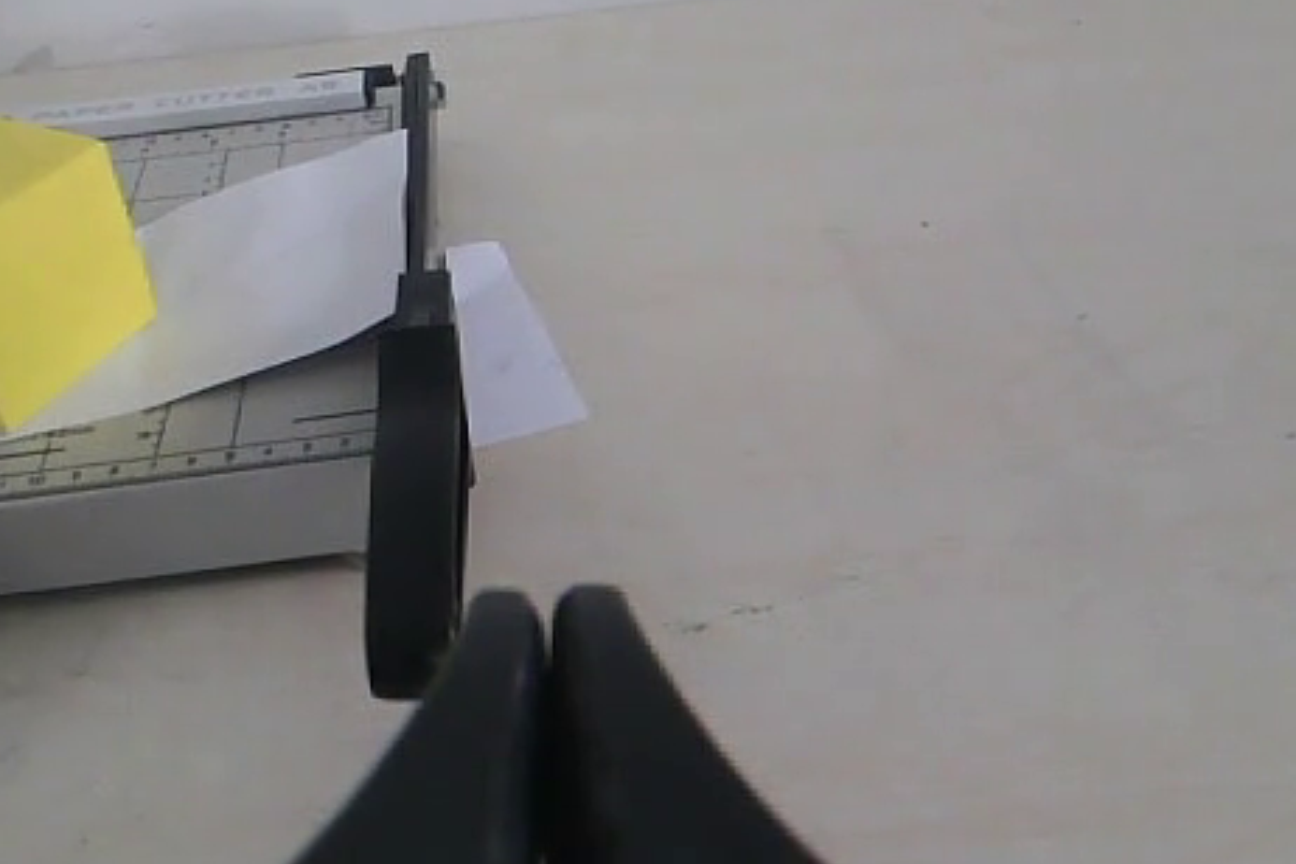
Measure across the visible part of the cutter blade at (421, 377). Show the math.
Physical size ≈ 2.1 cm
Edges: (376, 375), (460, 380)
Size in the image = sqrt((460 - 376)^2 + (380 - 375)^2) = 84 px
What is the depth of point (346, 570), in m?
0.381
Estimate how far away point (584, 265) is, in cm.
49.4
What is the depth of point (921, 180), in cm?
51.8
